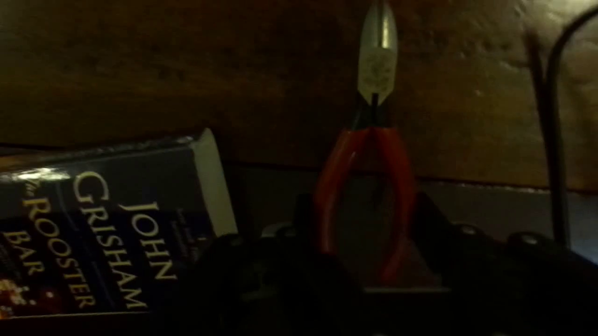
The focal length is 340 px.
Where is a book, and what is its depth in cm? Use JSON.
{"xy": [117, 210], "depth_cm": 19.3}
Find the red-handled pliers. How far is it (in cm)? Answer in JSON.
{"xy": [376, 68], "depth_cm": 14.3}
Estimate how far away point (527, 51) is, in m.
0.168
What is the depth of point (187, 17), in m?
0.184
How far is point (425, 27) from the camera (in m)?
0.171
